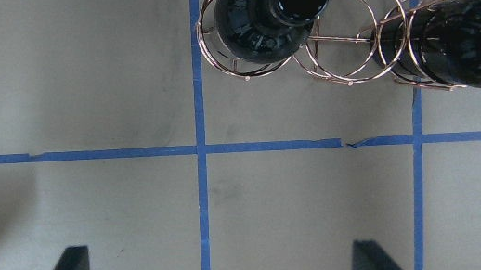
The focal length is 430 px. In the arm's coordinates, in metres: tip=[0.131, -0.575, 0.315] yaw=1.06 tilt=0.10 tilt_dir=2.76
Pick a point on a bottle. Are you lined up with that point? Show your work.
Bottle: at (267, 6)
Going straight down, the gripper lands at: (202, 149)
Gap right in the image ≈ 0.035 m
Gap up in the image ≈ 0.109 m
Image right, in the arm's axes = (cos(yaw), sin(yaw)) = (cos(1.06), sin(1.06)) = (0.489, 0.872)
Image up, in the arm's axes = (-sin(yaw), cos(yaw)) = (-0.872, 0.489)
Move = gap right × image right + gap up × image up = 0.035 × (0.489, 0.872) + 0.109 × (-0.872, 0.489) = (-0.078, 0.084) m
New position = tip + move = (0.131, -0.575) + (-0.078, 0.084) = (0.053, -0.491) m
Distance to move = √((-0.078)² + 0.084²) = 0.115 m
Lined up (within 0.02 m)? 0.115 ≥ 0.02, so no
